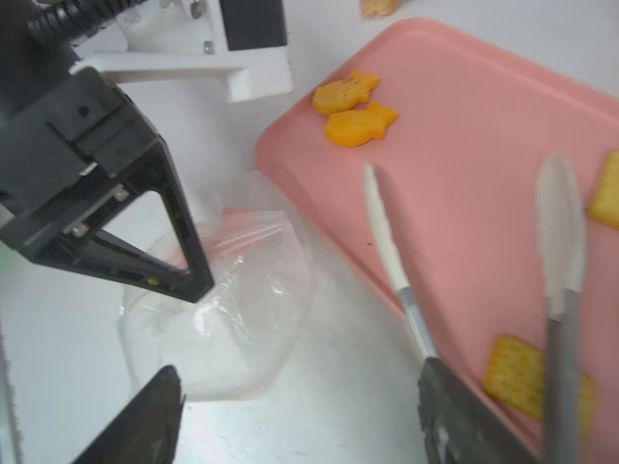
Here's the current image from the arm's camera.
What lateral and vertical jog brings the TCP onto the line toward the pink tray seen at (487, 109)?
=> 17.2cm right, then 2.8cm up
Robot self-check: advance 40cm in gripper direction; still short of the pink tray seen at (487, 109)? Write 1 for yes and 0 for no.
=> 0
